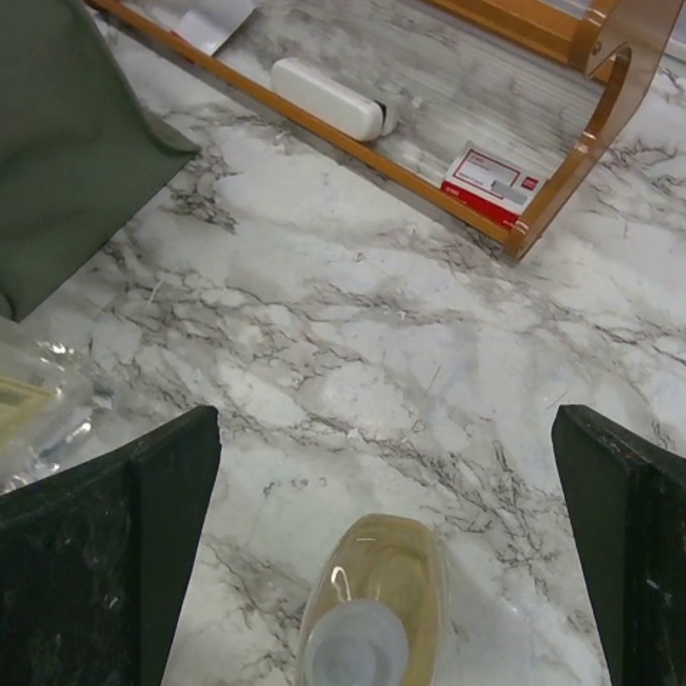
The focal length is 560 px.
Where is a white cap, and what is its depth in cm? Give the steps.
Position in the image: (358, 646)
Edge pixels: (307, 642), (408, 642)
Size in pixels = 408 − 307 = 101 px
Actual size ≈ 3.1 cm
Depth = focal length × actual size ÷ size in pixels = 560 × 3.1 ÷ 101 = 17.2 cm
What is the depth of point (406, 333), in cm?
39.9
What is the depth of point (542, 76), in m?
0.47
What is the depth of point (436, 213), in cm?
43.2
